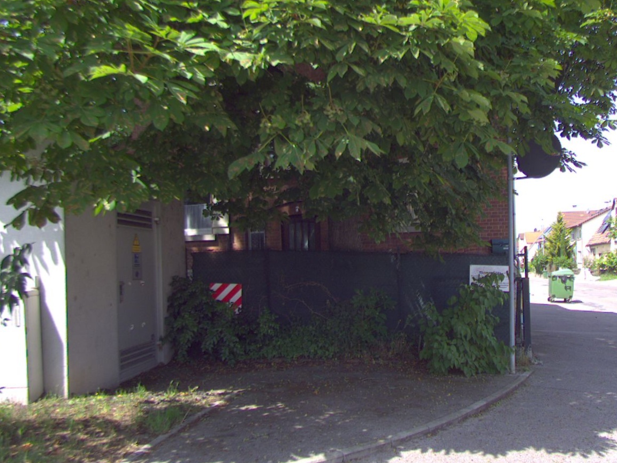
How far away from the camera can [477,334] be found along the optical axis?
6.79m

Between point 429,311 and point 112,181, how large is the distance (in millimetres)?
4044

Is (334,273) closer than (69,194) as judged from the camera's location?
No

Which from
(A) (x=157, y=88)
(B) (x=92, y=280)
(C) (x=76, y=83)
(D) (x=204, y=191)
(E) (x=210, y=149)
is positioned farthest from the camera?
(B) (x=92, y=280)

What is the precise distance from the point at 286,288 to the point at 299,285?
248 millimetres

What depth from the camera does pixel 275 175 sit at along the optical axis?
9001 millimetres

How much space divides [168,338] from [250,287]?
1.41 meters

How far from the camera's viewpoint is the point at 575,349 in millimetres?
8613

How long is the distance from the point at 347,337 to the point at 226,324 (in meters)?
1.80

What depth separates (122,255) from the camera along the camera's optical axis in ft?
21.6

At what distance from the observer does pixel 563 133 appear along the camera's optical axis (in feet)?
22.9

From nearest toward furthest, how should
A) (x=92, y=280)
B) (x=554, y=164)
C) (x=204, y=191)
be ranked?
(x=204, y=191), (x=92, y=280), (x=554, y=164)

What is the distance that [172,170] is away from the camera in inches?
188

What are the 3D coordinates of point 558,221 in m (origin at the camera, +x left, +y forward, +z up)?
(-33.51, 68.93, 1.34)

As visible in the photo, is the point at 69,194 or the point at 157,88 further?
the point at 69,194

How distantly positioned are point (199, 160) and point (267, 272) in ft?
11.6

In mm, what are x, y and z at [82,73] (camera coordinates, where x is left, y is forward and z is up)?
(1131, 2808, 764)

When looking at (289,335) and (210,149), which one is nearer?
(210,149)

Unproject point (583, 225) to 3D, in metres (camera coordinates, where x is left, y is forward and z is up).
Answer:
(-35.01, 65.29, 0.83)

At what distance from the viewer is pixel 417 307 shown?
7.80 meters

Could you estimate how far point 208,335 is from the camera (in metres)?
7.37

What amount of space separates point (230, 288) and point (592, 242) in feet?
202

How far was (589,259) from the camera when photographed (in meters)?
55.2
